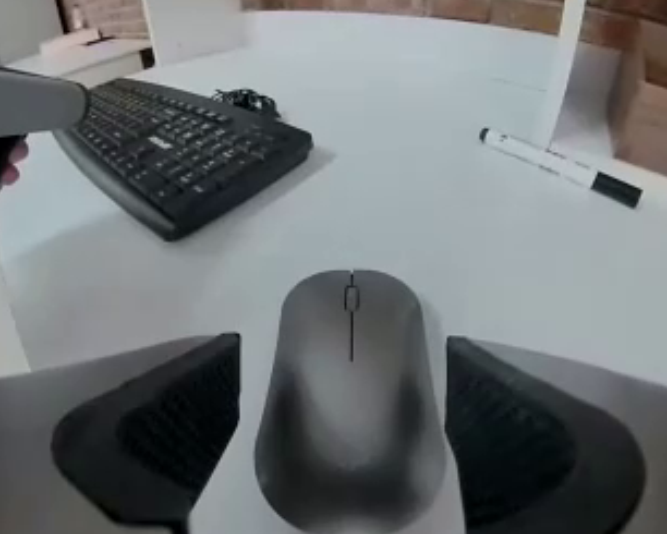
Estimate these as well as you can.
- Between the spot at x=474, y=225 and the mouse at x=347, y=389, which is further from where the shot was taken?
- The spot at x=474, y=225.
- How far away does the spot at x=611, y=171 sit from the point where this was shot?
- 0.221 m.
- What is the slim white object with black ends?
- A marker pen
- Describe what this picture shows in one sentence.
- A gripper's two jaws are on either side of a grey computer mouse on a white table, with a black keyboard and a marker further back.
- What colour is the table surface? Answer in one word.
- White
